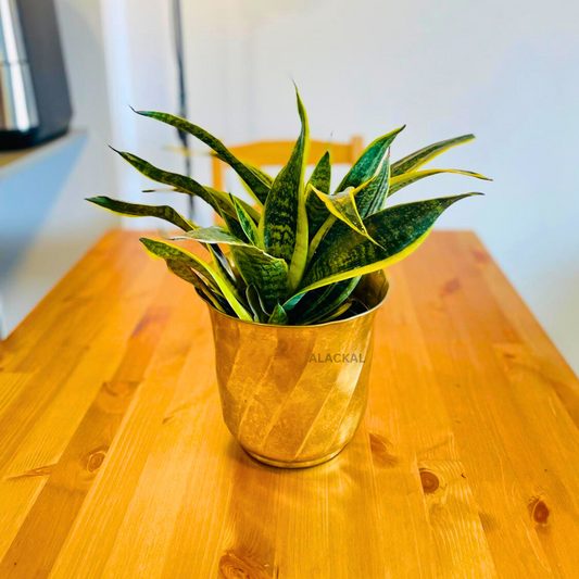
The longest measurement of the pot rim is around 14.9 centimetres.
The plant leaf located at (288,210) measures 3.5 centimetres across.
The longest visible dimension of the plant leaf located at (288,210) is 16.5 centimetres.
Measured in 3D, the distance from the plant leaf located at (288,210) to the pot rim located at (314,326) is 10.5 centimetres.
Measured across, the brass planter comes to 16.7 centimetres.
